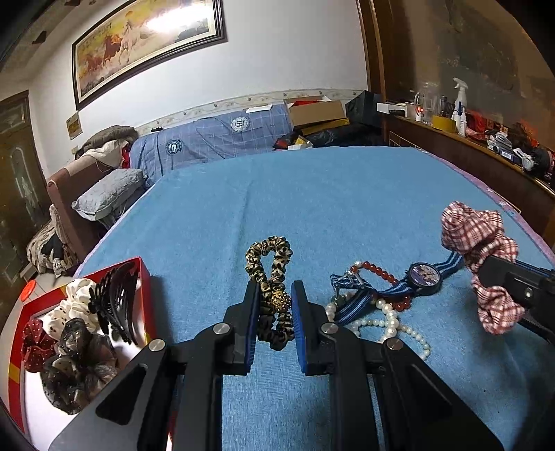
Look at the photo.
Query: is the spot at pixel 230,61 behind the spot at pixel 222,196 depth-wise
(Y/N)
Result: Y
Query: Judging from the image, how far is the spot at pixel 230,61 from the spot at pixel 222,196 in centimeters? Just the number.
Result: 161.7
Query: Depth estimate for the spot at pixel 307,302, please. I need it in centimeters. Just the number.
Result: 9.4
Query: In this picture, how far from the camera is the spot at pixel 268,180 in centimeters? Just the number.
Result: 41.5
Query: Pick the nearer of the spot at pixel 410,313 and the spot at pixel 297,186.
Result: spot at pixel 410,313
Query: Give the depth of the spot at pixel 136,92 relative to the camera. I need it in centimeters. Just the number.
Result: 134.4
